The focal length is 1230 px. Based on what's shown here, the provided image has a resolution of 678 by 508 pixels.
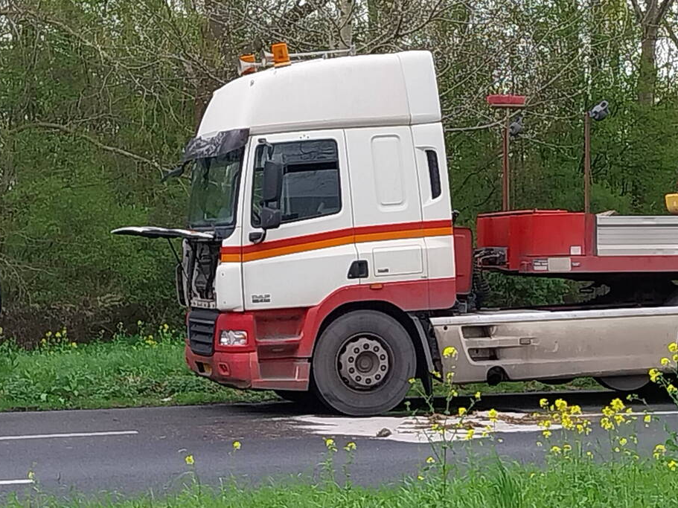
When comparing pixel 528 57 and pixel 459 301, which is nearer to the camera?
pixel 459 301

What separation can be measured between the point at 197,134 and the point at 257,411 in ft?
9.05

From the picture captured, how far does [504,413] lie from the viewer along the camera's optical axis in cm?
1124

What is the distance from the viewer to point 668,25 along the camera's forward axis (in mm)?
22000

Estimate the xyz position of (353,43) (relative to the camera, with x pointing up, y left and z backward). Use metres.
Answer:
(2.61, -0.18, -15.25)

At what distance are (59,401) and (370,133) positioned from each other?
424cm

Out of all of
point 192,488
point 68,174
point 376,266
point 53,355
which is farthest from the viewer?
point 68,174

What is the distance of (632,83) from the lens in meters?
19.6

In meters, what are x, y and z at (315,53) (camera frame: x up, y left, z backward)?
(1.93, 0.22, -11.92)

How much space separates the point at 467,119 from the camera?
54.1 feet

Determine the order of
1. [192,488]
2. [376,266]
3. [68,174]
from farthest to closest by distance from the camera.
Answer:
[68,174], [376,266], [192,488]

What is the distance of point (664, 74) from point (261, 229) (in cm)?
1154

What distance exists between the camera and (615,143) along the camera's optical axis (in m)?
19.5

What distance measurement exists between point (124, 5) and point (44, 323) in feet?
16.2

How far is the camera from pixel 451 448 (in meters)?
6.68

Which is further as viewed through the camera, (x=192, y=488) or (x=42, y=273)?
(x=42, y=273)

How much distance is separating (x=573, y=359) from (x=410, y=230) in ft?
6.64

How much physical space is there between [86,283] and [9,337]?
1.35 metres

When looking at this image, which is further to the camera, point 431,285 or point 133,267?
point 133,267

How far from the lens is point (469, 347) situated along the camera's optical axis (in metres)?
11.3

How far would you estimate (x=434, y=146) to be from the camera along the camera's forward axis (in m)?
11.1

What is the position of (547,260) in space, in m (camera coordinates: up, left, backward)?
(-0.06, -1.96, -11.58)

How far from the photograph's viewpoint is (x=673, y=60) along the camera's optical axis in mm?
20907
